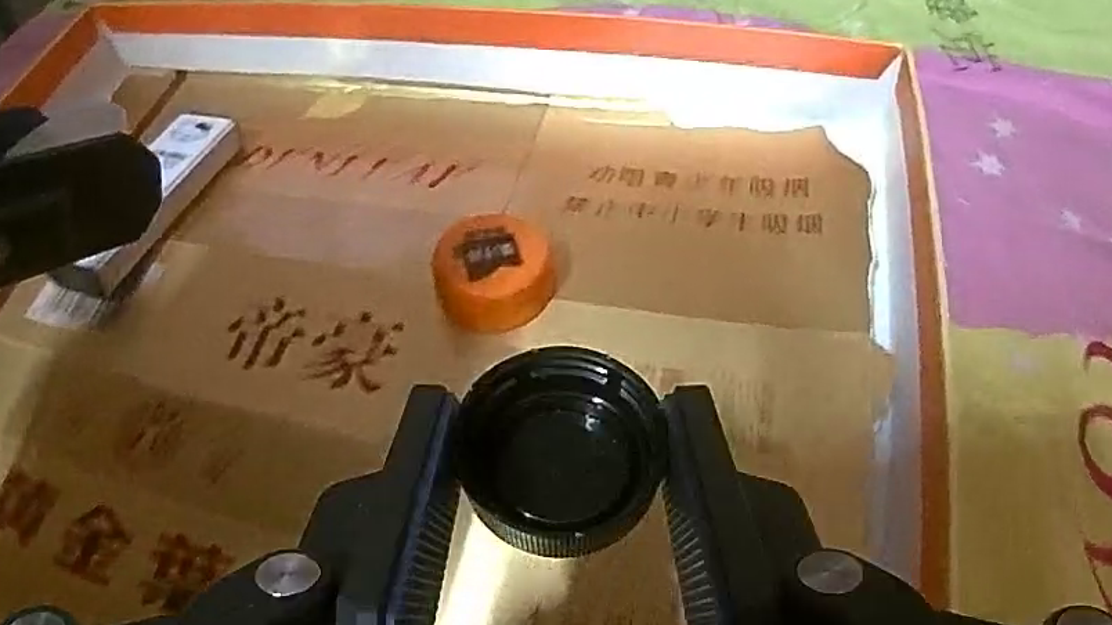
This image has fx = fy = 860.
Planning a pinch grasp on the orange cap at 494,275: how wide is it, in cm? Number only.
2.9
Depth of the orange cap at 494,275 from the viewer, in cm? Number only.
20.4
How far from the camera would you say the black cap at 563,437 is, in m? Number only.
0.114
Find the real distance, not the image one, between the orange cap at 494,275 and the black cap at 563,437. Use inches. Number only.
3.7
